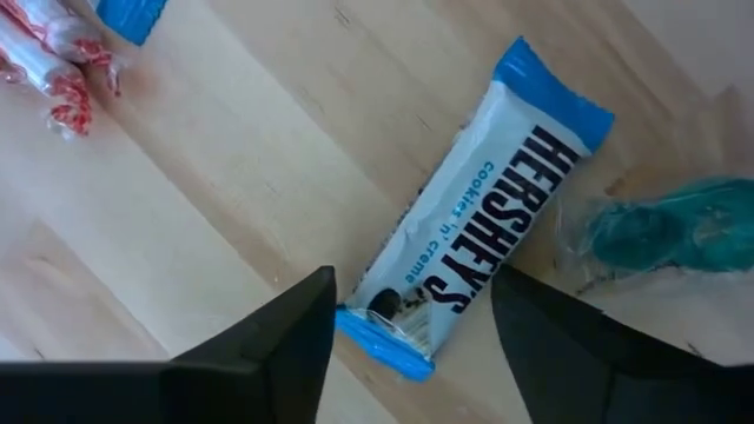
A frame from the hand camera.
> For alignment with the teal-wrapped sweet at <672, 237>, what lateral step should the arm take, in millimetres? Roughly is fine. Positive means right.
+63
